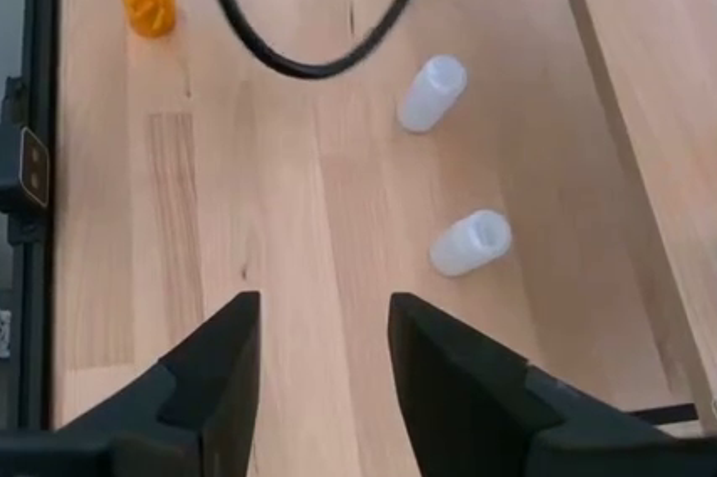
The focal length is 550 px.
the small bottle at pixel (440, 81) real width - 3.1cm
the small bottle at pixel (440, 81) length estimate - 6.4cm
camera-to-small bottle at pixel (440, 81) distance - 37.6cm
